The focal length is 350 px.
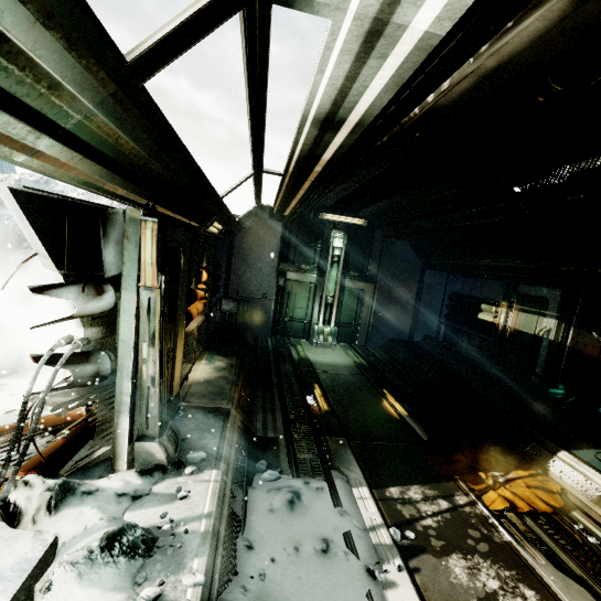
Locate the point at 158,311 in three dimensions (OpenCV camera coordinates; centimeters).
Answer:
(-134, 11, 339)

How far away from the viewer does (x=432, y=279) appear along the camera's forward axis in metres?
13.1

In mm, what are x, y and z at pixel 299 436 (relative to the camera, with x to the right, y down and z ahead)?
(-9, 2295, 5835)

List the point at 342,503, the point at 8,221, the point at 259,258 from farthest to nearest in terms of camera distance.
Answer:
1. the point at 8,221
2. the point at 259,258
3. the point at 342,503

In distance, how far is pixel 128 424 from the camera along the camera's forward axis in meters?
3.60

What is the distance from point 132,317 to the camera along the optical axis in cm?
347

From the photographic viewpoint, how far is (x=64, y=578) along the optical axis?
7.71 feet

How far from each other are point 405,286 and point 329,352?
3.98m

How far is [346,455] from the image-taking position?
5299mm

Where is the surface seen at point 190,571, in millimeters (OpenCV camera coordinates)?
(-842, 2087, 2646)

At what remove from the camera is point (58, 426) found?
460cm

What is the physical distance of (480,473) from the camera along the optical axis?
5.07 meters

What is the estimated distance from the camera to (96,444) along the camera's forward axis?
382cm

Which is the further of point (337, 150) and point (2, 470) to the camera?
point (337, 150)

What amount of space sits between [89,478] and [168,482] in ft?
2.50

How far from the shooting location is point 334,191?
29.7ft

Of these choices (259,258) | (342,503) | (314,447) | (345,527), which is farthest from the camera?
(259,258)

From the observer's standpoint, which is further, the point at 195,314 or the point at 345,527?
the point at 195,314

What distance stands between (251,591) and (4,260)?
626 inches

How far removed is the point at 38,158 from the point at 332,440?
5.31m

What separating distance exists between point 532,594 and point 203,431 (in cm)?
404

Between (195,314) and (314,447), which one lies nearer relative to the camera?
(314,447)

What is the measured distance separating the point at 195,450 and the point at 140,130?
359 cm
